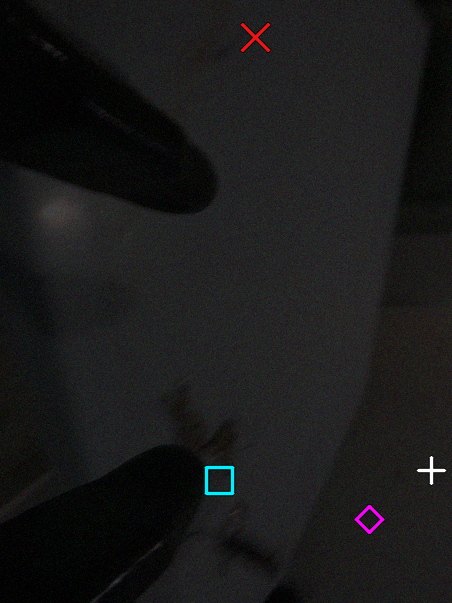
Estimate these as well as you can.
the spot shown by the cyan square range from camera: 29.5 cm.
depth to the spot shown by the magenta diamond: 86.0 cm.
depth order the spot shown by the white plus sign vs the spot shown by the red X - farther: The spot shown by the white plus sign.
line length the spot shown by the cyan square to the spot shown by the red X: 29.5 cm.
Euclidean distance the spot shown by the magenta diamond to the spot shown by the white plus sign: 20.7 cm.
